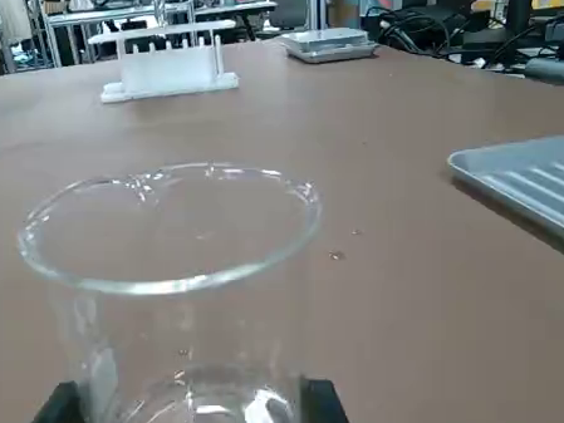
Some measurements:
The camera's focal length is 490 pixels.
tool tip to the ribbed metal tray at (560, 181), distance please
Give it in cm. -> 31.6
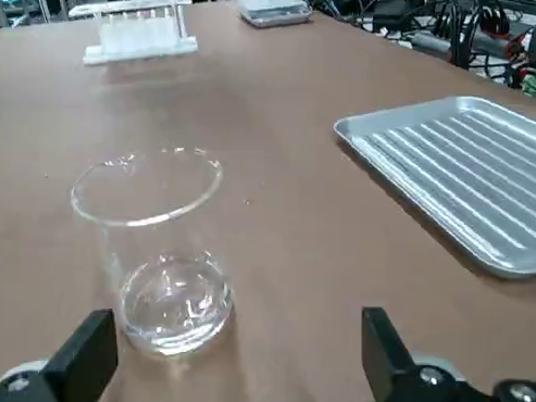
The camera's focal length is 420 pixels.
tool tip to the ribbed metal tray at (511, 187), distance please
Give it in cm. -> 29.8
